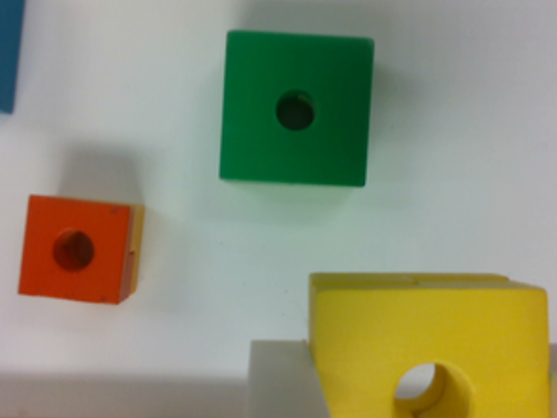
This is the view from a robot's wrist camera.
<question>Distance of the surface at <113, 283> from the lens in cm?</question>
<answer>Its depth is about 23.0 centimetres.</answer>
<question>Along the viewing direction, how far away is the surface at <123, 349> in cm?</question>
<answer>Roughly 25.9 centimetres from the viewpoint.</answer>
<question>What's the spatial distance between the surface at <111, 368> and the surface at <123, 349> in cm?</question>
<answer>1.0 centimetres or so.</answer>
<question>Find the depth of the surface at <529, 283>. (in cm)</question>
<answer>I'd estimate 26.3 centimetres.</answer>
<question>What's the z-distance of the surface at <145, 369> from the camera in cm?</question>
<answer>I'd estimate 25.9 centimetres.</answer>
